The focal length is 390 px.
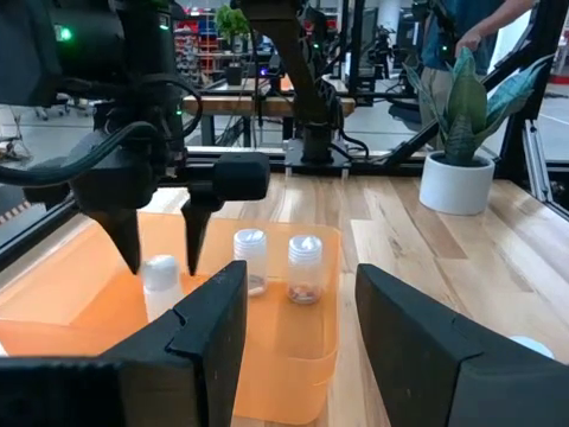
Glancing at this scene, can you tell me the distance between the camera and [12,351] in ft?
0.875

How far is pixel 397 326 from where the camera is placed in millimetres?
80

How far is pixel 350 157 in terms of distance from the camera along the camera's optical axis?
2.496ft

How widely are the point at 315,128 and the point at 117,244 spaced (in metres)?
0.501

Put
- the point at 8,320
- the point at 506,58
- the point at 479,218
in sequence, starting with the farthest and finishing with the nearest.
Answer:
1. the point at 506,58
2. the point at 479,218
3. the point at 8,320

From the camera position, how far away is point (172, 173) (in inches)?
11.52

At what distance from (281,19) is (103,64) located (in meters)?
0.324

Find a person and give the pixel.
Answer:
(472, 34)

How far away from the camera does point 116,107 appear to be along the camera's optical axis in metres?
0.264

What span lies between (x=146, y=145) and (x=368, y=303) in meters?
0.207

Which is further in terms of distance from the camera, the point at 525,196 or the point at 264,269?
the point at 525,196

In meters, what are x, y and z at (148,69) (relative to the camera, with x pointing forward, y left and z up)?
(0.262, 0.094, 0.100)

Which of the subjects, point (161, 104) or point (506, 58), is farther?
point (506, 58)

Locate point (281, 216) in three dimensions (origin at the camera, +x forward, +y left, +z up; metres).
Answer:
(0.574, 0.005, -0.004)

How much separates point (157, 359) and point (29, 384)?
0.081ft

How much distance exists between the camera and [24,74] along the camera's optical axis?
19.6 cm

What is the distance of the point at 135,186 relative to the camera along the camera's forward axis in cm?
25.2

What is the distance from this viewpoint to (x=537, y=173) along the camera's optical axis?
0.660 meters
